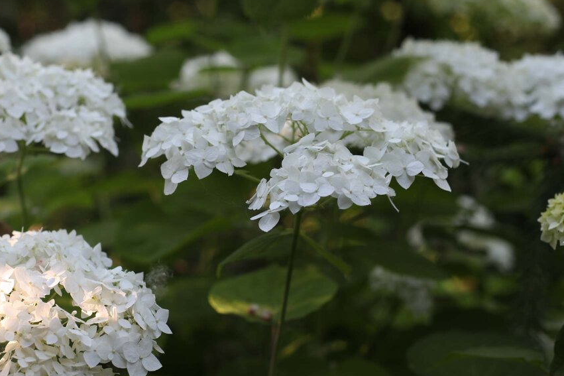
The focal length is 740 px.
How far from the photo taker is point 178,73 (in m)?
2.68

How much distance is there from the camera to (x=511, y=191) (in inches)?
117

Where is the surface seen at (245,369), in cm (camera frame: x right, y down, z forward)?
(-10, 48, 199)

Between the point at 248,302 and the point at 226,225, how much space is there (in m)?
0.32

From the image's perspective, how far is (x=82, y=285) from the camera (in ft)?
4.24

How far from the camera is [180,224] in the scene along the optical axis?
2152 millimetres

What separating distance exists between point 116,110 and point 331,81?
2.05 ft

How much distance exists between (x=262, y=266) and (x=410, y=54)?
41.7 inches

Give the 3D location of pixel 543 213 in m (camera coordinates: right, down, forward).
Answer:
(0.50, 0.05, 1.45)

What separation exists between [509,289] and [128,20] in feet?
11.7

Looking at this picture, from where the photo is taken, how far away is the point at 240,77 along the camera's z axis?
3.21m

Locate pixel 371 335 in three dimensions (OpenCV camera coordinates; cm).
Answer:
(32, 53, 266)

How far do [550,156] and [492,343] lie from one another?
0.63 m

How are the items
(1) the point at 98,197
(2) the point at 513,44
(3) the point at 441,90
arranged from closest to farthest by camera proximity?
1. (3) the point at 441,90
2. (1) the point at 98,197
3. (2) the point at 513,44

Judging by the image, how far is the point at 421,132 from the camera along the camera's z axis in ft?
4.74

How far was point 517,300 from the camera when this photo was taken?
82.9 inches

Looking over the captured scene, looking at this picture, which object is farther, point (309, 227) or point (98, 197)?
point (98, 197)

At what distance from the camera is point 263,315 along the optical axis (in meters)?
1.79

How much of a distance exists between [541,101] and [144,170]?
1.57 meters

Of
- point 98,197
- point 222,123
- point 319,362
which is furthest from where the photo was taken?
point 98,197

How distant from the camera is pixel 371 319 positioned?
3.08 meters

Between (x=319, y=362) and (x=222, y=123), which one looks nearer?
(x=222, y=123)

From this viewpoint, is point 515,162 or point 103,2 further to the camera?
point 103,2
